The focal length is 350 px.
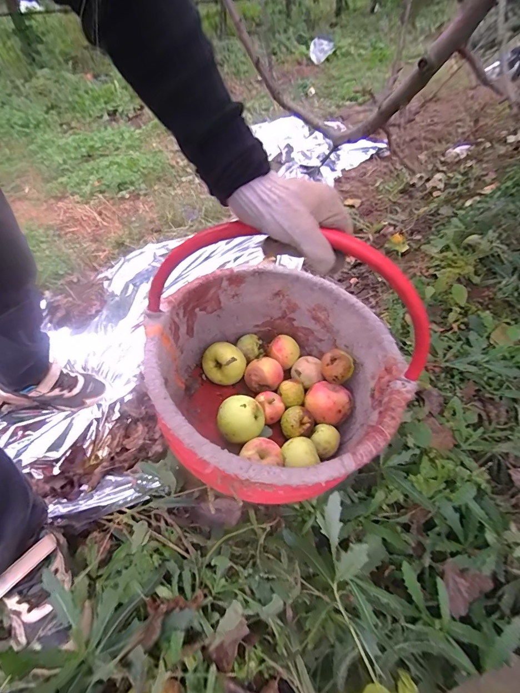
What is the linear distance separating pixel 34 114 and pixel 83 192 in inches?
45.28

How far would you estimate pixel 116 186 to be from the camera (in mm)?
1539

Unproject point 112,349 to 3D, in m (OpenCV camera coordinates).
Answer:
(-0.377, 0.008, 0.899)

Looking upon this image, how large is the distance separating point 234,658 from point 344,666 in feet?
0.413

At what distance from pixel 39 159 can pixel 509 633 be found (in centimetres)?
233.0

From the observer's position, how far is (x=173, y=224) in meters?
1.256

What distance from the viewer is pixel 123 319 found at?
0.934m

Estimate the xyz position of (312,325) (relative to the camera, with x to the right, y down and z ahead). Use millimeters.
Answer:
(103, -41, 694)

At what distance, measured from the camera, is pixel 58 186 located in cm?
158.8

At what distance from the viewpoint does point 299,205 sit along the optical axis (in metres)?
0.337

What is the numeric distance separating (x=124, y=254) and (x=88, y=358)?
44.5 centimetres

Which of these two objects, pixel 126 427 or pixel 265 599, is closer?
pixel 265 599

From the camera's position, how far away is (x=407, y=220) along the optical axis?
1347mm

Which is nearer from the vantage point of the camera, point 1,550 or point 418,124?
point 1,550

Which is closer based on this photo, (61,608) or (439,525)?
(61,608)

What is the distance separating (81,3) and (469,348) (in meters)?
0.813

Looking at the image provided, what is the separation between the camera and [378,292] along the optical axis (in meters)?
0.997

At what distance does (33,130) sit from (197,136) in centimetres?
237.3

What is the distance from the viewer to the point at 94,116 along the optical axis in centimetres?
228.1

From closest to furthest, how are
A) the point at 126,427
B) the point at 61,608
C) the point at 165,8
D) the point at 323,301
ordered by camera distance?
the point at 165,8 < the point at 61,608 < the point at 323,301 < the point at 126,427

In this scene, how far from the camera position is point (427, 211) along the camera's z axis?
4.444ft

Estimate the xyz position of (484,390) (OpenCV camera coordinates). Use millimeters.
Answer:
(474, 92, 745)

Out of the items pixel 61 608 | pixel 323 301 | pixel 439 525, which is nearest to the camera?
pixel 61 608
